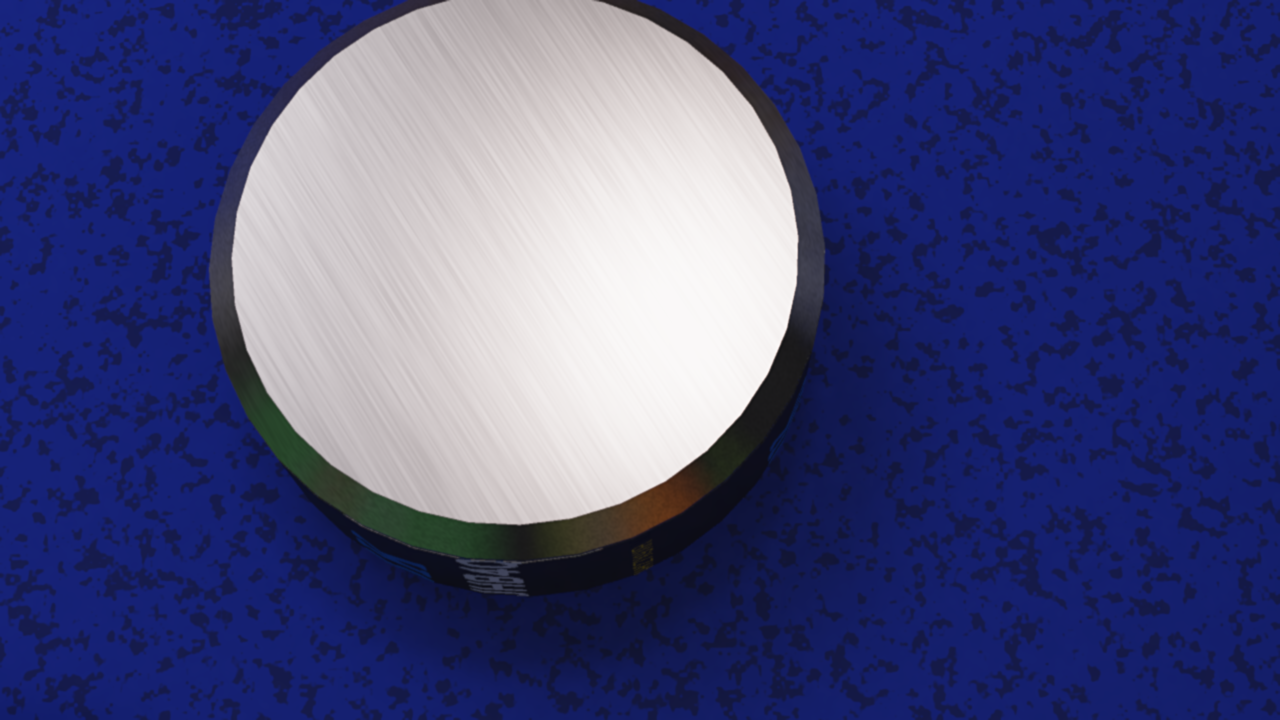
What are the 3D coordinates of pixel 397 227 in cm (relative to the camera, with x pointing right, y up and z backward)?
(-3.3, 1.8, -27.6)

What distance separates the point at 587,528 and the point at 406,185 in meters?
0.05

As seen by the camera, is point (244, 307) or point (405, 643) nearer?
point (244, 307)

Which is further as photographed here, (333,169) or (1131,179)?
(1131,179)

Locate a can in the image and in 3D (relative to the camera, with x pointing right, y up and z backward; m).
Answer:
(520, 287), at (-0.016, 0.010, -0.273)

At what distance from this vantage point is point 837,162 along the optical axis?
315 mm

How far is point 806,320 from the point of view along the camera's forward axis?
0.897 ft

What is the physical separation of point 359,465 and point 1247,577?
131mm

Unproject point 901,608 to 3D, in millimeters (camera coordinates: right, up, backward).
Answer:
(38, -36, -295)

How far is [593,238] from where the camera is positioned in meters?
0.28

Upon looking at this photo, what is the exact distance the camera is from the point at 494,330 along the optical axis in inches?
10.67

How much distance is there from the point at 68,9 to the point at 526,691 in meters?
0.13

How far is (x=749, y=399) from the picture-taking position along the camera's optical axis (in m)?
0.27

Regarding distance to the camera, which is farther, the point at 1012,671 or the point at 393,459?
the point at 1012,671

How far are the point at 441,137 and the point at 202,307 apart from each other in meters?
0.06

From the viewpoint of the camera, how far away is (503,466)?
0.27 m

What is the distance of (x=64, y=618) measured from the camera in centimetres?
29.6

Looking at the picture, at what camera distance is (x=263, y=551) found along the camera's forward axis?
298mm
